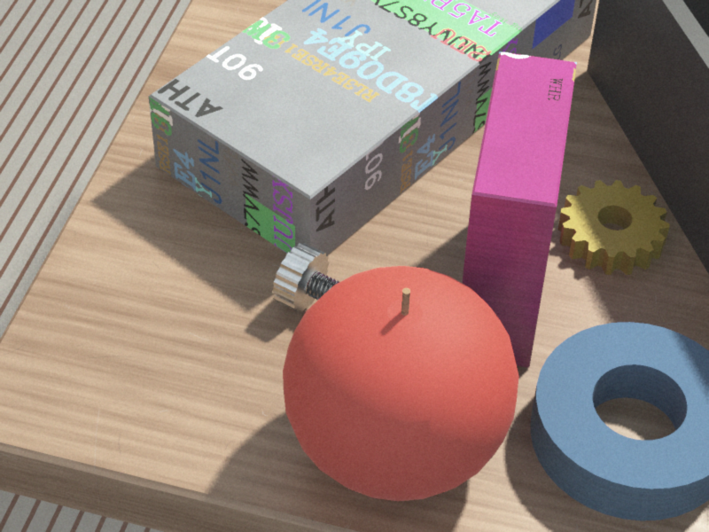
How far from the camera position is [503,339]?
19.10 inches

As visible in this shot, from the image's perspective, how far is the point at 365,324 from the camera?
0.470 metres

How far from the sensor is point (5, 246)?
171.8 centimetres

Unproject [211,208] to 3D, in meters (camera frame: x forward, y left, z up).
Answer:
(0.599, 0.056, 0.023)

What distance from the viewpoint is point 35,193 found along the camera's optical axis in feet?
5.825

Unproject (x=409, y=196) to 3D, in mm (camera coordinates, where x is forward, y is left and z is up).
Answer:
(605, -22, 28)

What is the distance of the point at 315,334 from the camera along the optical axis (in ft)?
1.568

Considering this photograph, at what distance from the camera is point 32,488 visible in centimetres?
53.5

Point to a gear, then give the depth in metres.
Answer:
(608, 242), 0.577 metres

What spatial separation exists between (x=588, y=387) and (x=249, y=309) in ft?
0.425

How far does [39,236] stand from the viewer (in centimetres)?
173.0

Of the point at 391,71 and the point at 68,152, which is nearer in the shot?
the point at 391,71

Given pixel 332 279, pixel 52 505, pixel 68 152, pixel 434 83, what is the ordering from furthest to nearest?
pixel 68 152
pixel 52 505
pixel 434 83
pixel 332 279

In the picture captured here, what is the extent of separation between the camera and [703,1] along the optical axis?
0.638m

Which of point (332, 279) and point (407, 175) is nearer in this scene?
point (332, 279)

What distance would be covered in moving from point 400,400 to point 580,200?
0.164 m

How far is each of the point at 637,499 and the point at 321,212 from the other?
156 mm

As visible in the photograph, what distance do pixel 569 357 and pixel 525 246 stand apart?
50 mm
